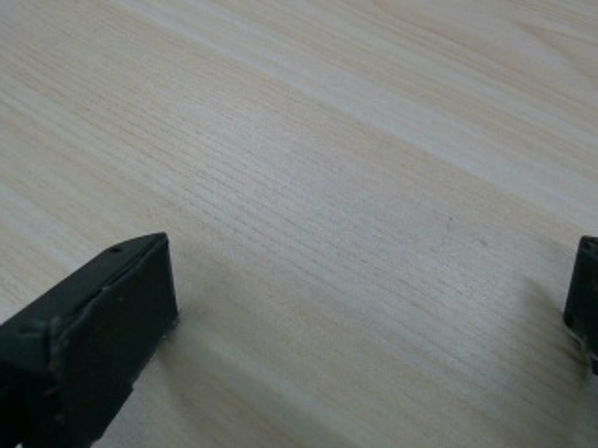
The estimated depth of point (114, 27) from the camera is 151 mm.
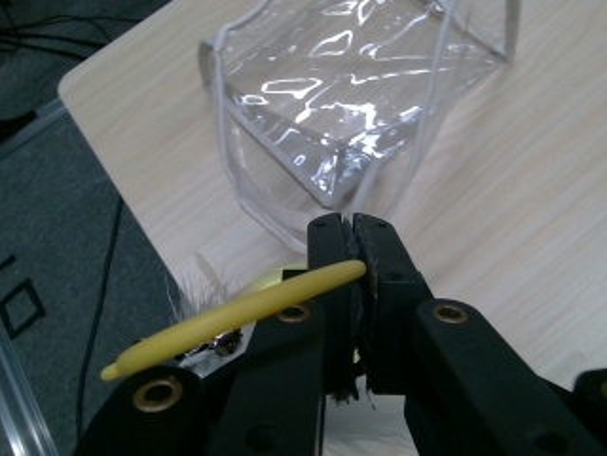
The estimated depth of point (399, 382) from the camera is 81 mm.
